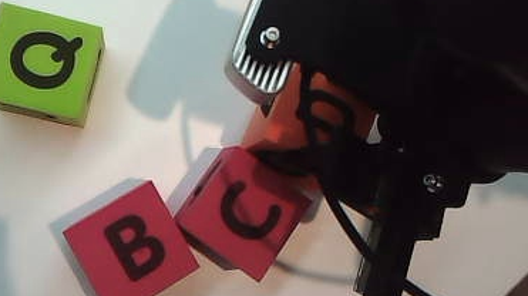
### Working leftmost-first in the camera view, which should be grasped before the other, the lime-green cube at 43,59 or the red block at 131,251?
the lime-green cube

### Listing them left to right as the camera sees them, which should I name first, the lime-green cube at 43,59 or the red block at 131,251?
the lime-green cube

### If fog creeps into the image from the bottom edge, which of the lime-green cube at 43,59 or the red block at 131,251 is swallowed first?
the red block

